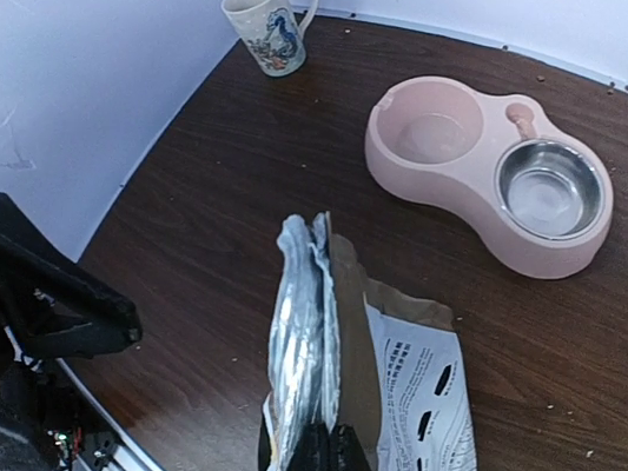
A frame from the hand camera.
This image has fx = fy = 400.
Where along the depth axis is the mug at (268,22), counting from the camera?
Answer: 48.9 centimeters
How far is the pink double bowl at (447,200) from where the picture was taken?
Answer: 41.0 centimeters
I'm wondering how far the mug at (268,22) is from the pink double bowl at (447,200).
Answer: 33.4 centimeters
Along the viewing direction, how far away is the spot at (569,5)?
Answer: 39.1 centimeters
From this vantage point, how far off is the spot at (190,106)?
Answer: 62.6 centimeters
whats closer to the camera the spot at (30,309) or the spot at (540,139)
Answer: The spot at (30,309)
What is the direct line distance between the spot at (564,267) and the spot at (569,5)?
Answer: 35.1 centimeters
